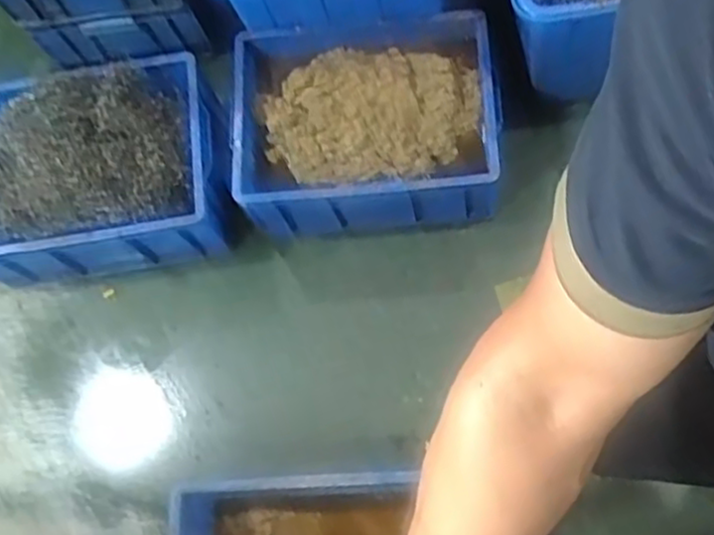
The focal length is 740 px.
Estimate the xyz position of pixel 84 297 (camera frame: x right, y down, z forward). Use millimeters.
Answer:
(-517, 62, 1479)

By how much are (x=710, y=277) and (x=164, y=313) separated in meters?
1.303

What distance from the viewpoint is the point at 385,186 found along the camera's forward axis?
4.239ft

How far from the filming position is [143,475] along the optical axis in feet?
4.482

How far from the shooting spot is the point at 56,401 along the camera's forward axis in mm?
1435

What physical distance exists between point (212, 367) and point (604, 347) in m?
1.186

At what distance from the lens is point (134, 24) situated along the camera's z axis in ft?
4.879

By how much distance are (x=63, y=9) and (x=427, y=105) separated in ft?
2.197

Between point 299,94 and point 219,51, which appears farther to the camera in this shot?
point 219,51

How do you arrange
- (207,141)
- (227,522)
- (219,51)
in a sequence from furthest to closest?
(219,51) > (207,141) > (227,522)

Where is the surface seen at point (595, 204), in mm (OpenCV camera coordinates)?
(96, -25, 289)

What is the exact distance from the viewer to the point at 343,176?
1339mm

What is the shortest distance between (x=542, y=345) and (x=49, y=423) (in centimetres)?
128.3

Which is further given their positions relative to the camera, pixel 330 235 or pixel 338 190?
pixel 330 235

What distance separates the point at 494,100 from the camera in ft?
4.345

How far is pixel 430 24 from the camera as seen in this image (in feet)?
4.623

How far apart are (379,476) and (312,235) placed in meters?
0.539

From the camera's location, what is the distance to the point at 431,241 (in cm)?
144.7

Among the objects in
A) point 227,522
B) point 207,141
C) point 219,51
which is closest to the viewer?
point 227,522

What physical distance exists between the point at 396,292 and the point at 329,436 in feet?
0.999

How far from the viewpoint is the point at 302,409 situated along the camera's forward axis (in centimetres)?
136.3

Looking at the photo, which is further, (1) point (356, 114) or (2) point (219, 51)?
(2) point (219, 51)

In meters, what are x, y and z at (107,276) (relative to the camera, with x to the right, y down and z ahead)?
(-0.479, 0.022, 1.497)
